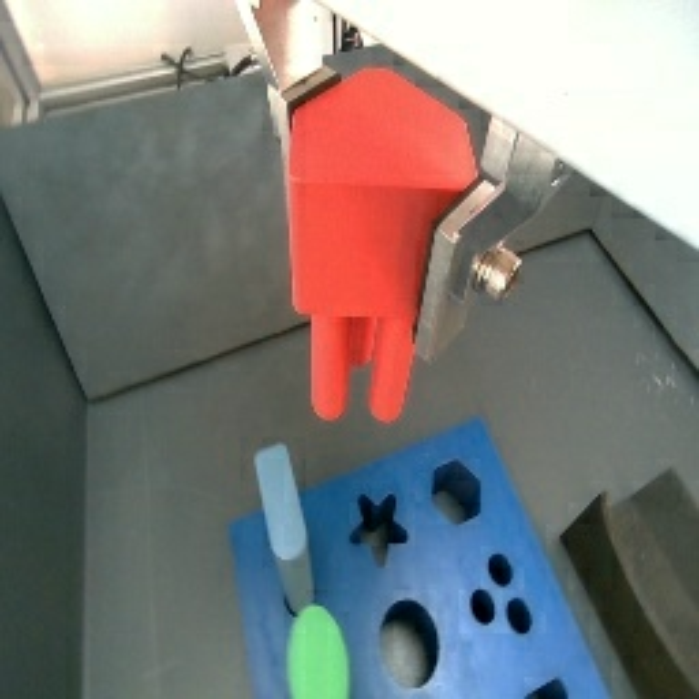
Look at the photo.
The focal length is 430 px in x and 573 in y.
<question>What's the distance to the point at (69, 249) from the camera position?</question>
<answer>0.417 meters</answer>
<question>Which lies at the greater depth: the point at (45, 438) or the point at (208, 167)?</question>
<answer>The point at (208, 167)</answer>
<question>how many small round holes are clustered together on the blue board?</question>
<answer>there are three small round holes in the cluster.</answer>
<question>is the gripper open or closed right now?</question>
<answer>it's closed on a red block, with the jaws held apart by it.</answer>
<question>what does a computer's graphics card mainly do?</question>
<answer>it mainly handles drawing images and video for the screen.</answer>
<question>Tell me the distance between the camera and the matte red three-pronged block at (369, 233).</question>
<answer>0.122 meters</answer>
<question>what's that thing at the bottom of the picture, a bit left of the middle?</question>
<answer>it's a green piece with a smooth oval top.</answer>
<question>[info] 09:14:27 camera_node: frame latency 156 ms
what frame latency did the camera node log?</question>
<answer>it logged a frame latency of 156 ms.</answer>
